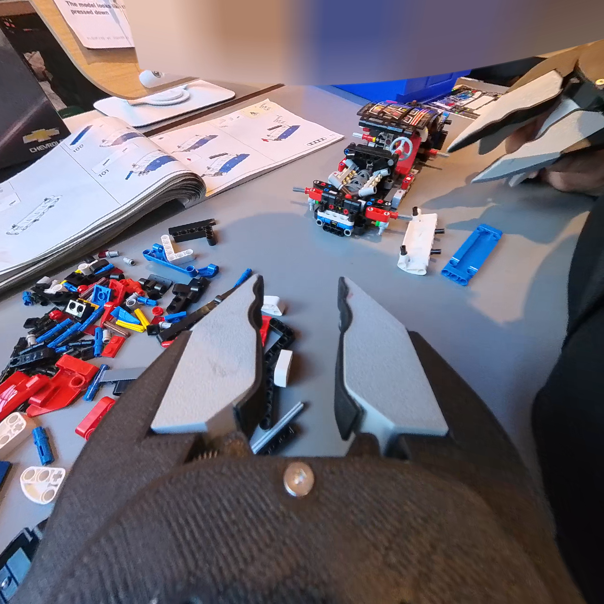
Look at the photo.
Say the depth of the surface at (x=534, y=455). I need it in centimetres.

15.0

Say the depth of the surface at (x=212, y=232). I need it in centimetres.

25.5

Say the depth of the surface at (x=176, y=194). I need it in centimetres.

27.3

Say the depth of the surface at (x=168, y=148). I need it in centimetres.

36.3

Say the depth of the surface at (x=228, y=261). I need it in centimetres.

24.2

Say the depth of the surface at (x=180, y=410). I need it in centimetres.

6.6

